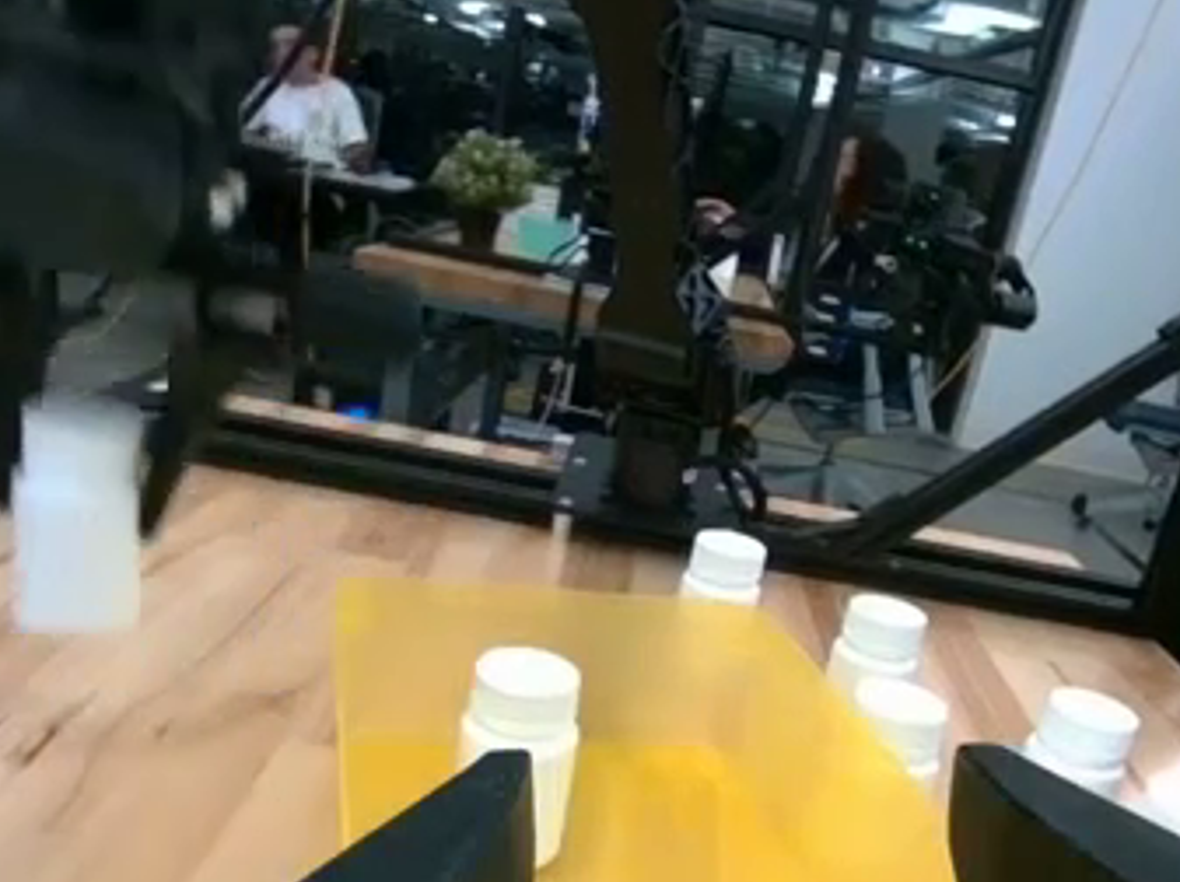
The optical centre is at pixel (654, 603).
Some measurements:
What would the coordinates of the bottle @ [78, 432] be in the camera's reference frame (x right, y forward, z up), in metres?
=> (-0.172, 0.339, 0.052)
